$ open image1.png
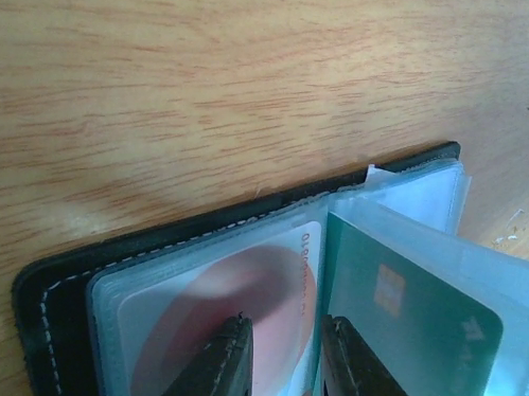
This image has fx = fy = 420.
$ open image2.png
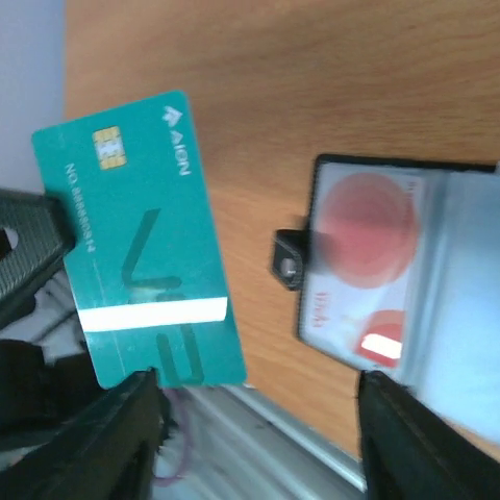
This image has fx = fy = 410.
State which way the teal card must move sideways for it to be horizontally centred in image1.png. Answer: left
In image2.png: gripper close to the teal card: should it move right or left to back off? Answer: right
